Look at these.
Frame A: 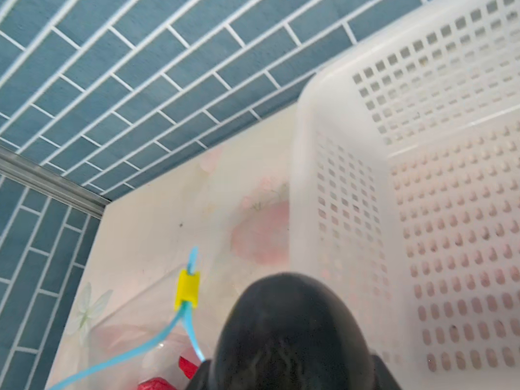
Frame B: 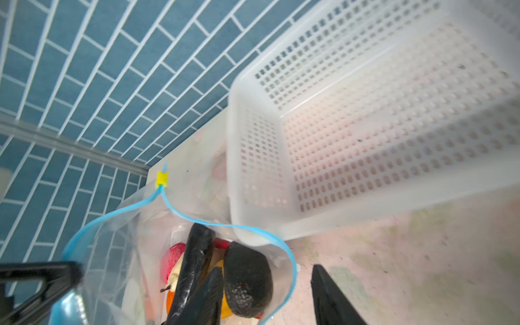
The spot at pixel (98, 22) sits 13.9 inches from the camera.
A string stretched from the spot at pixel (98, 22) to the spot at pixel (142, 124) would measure 10.5 inches.
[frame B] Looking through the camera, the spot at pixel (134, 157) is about 27.4 inches away.
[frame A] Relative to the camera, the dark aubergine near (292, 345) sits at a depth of 2.8 inches.
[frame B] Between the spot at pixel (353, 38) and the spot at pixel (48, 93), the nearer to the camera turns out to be the spot at pixel (353, 38).
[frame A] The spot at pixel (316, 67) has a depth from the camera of 18.1 inches.
